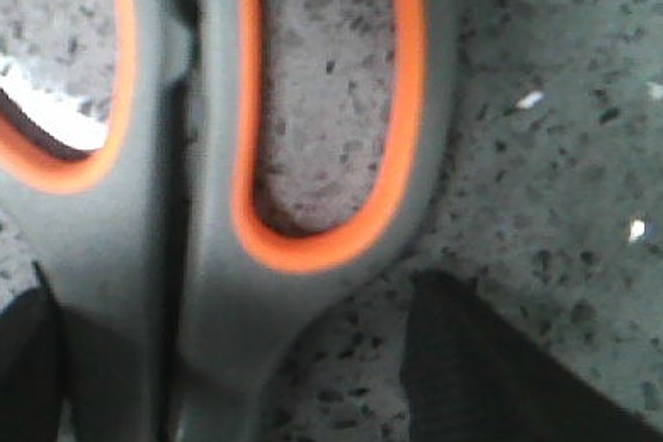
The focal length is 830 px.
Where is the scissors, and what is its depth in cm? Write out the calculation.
Position in the image: (169, 398)
Edges: (6, 209), (452, 80)
Size in the image = sqrt((452 - 6)^2 + (209 - 80)^2) = 464 px
Real size: about 6.4 cm
Depth = focal length * real size / size in the image = 830 * 6.4 / 464 = 11.4 cm
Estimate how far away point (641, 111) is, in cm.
12.2
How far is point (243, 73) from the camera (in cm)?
11.4
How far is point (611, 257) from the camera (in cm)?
12.5
